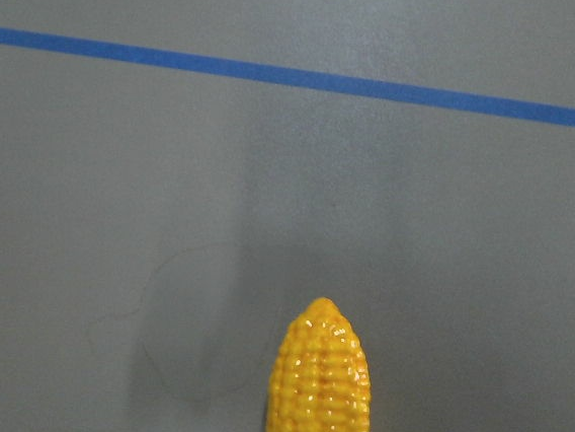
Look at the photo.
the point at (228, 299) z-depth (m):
0.22
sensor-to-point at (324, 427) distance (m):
0.17
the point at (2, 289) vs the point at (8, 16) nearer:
point at (2, 289)
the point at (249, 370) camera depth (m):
0.21
